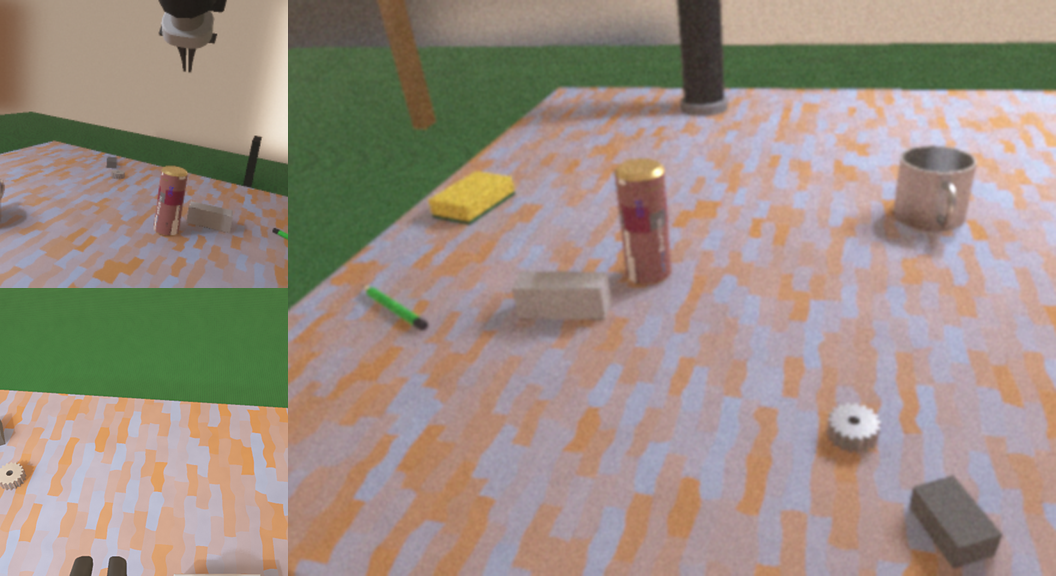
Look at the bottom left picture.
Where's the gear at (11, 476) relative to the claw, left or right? Left
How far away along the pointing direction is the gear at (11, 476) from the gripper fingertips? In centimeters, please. Around 38.1 centimeters
